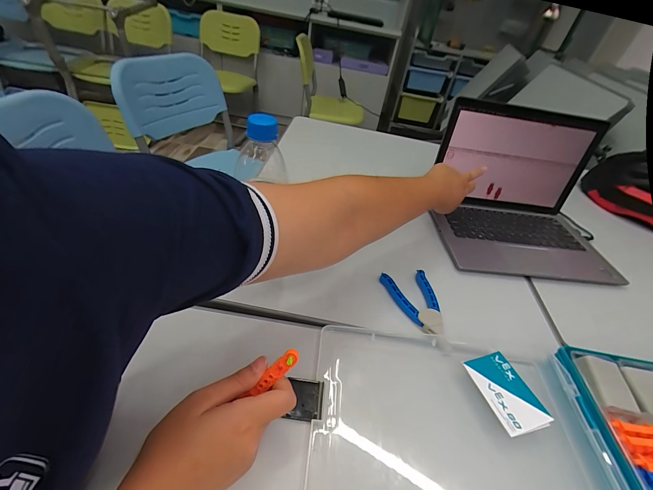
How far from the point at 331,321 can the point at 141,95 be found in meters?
1.013

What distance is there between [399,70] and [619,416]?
1722 millimetres

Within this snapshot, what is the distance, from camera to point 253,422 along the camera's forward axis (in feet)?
0.751

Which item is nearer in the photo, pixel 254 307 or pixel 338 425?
pixel 338 425

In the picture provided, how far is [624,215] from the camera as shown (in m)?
0.656

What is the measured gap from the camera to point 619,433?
0.280 metres

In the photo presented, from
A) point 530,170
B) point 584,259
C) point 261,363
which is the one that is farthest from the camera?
point 530,170

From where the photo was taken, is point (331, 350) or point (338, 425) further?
point (331, 350)

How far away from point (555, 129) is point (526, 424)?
0.494 m

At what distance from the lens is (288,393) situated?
0.249m

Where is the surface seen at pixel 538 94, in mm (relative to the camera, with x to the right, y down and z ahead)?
(760, -541, 1099)

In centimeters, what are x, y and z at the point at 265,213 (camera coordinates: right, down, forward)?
(-4.6, -2.3, 22.7)

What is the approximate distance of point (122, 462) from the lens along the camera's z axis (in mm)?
254

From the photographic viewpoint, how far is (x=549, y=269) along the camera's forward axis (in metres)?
0.494

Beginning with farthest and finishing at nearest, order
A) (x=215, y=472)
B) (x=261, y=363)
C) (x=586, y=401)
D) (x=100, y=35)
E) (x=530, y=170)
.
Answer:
(x=100, y=35) → (x=530, y=170) → (x=586, y=401) → (x=261, y=363) → (x=215, y=472)

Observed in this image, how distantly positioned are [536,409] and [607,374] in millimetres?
97

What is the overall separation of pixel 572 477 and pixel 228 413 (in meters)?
0.301

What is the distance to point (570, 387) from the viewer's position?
314mm

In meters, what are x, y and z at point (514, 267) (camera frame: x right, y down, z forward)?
(0.301, 0.037, 0.491)

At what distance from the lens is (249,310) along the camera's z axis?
378 mm

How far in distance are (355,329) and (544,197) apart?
50.9 cm

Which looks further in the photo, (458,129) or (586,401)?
(458,129)

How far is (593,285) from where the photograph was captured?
0.488 metres
